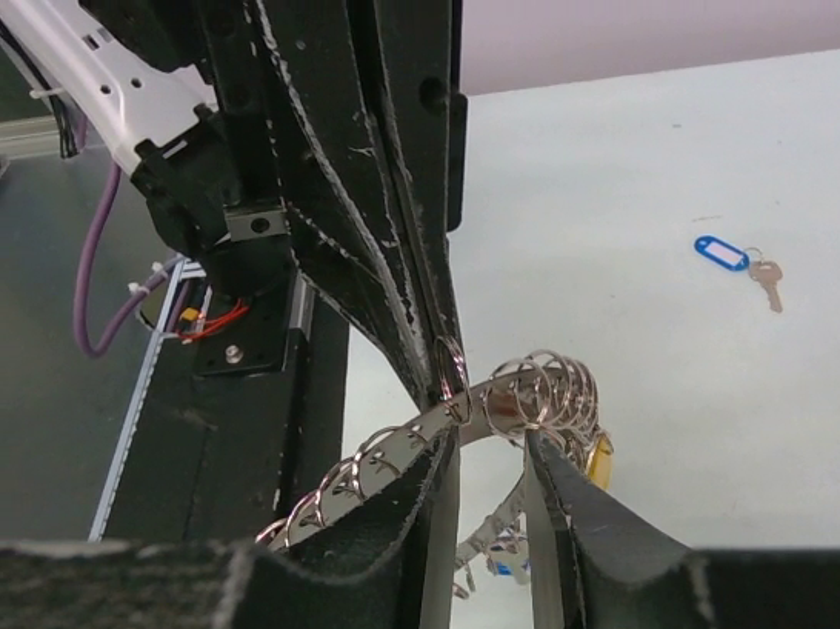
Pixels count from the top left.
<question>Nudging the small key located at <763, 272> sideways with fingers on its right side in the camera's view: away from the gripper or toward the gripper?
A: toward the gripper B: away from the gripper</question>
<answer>A</answer>
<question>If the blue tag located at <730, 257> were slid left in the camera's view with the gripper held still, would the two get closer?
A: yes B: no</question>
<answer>A</answer>
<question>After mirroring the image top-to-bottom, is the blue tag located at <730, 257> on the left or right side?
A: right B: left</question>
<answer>A</answer>
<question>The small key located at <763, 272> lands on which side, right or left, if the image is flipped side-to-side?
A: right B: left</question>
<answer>B</answer>
